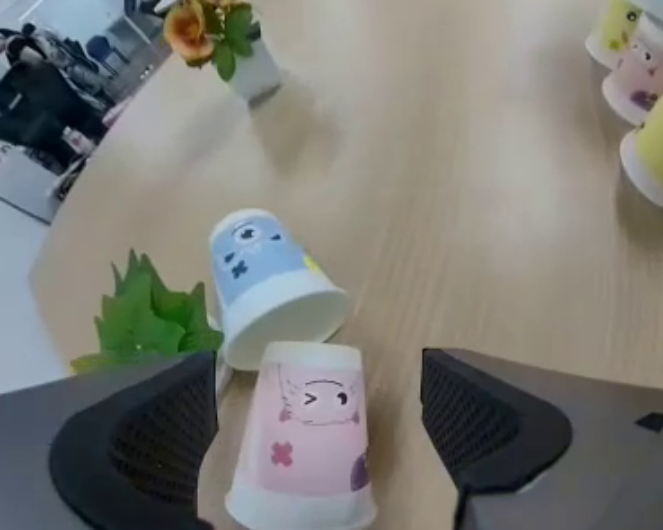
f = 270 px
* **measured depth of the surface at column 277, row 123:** 26.6cm
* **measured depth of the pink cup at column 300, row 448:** 11.0cm
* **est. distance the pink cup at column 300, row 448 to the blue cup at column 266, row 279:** 7.9cm
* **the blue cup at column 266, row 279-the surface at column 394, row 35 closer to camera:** the blue cup at column 266, row 279
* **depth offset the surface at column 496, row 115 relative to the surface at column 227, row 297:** 5.5cm
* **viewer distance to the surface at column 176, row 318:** 13.9cm
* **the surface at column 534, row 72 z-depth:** 18.9cm
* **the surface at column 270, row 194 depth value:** 23.6cm
